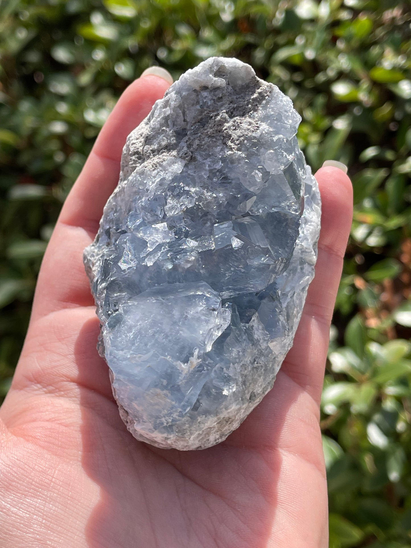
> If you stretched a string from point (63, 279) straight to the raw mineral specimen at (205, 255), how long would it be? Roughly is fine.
Straight line: 51 millimetres.
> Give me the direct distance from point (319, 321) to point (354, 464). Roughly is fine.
roughly 45 millimetres
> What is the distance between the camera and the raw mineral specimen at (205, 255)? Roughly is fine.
I'd estimate 181 millimetres.
